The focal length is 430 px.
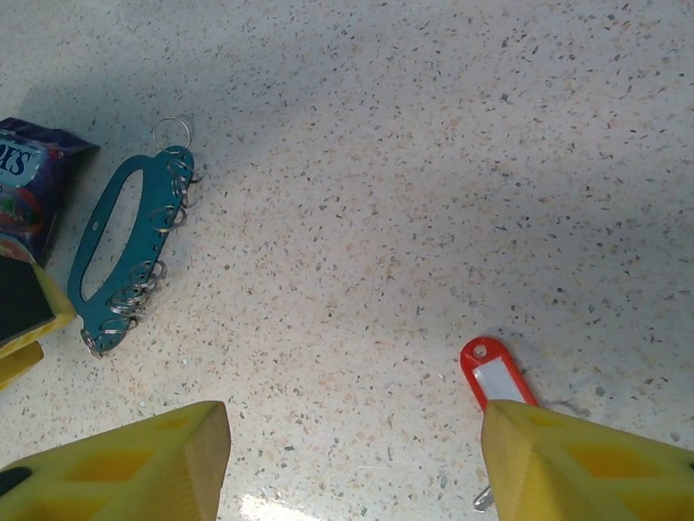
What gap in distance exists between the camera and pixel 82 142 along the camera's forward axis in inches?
13.20

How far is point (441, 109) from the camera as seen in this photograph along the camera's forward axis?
0.23m

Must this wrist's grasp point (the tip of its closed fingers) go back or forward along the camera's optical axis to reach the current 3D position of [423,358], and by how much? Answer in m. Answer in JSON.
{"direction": "forward", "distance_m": 0.109}

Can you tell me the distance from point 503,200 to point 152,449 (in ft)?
0.59

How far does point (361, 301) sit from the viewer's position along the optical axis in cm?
22.0

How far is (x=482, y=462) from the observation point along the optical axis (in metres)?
0.18

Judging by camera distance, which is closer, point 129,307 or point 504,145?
point 504,145

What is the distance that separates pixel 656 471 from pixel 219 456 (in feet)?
0.26

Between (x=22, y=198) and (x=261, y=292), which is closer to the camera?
(x=261, y=292)

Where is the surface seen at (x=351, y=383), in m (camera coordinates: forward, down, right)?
(0.213, 0.060, 0.002)

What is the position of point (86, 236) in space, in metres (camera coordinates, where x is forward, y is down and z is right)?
(0.317, -0.022, -0.198)

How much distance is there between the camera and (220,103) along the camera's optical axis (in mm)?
290

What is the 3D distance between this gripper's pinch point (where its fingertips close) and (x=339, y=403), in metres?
0.13

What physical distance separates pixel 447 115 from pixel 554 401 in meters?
0.15

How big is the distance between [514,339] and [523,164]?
8.3cm

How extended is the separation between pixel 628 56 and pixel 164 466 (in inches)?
9.44

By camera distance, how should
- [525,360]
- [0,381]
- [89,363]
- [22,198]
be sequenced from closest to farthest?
[525,360] → [0,381] → [89,363] → [22,198]

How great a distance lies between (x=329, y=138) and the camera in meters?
0.25

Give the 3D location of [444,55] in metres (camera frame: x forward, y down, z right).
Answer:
(0.231, -0.114, 0.052)

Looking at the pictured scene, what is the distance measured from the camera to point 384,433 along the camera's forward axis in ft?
0.66

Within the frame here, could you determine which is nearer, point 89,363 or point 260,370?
point 260,370

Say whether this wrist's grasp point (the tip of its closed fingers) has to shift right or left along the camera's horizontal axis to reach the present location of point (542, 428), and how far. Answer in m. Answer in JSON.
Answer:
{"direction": "right", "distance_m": 0.034}

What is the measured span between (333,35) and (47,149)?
232mm

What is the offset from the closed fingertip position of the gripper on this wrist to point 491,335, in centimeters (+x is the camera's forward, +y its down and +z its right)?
(9.9, -0.2, 6.4)

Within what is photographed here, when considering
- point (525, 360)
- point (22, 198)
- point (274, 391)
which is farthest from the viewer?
point (22, 198)

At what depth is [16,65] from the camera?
0.41 m

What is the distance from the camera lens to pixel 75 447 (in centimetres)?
7.1
